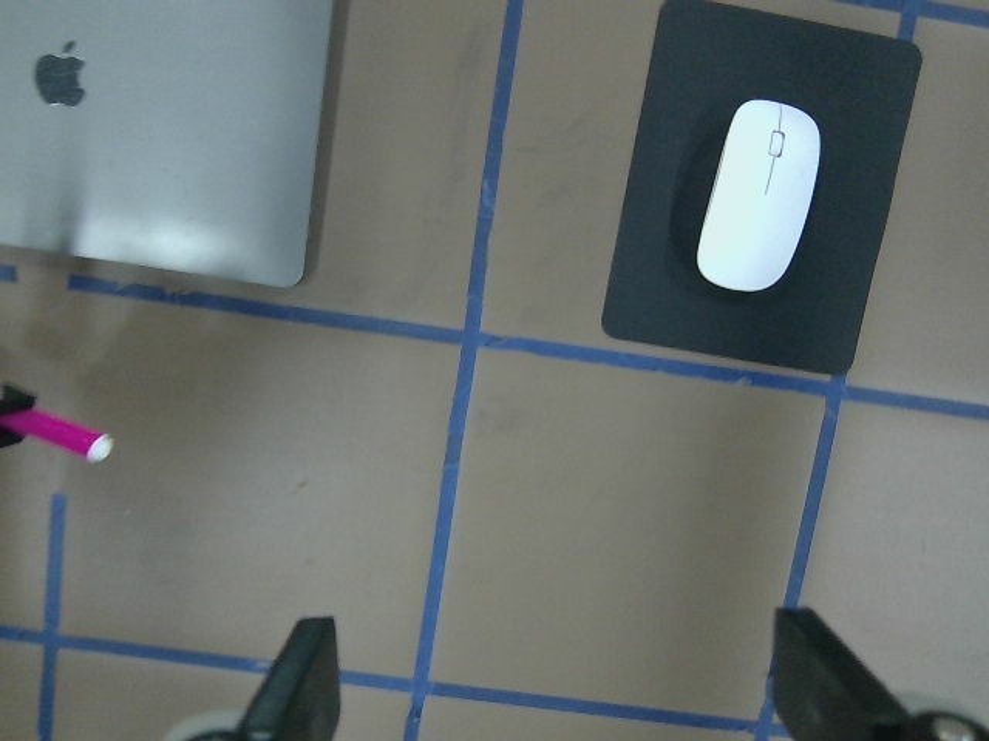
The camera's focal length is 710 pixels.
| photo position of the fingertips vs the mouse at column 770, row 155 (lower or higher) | lower |
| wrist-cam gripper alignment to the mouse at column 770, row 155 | 15 cm to the right, 16 cm up |
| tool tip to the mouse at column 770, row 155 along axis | 27 cm |
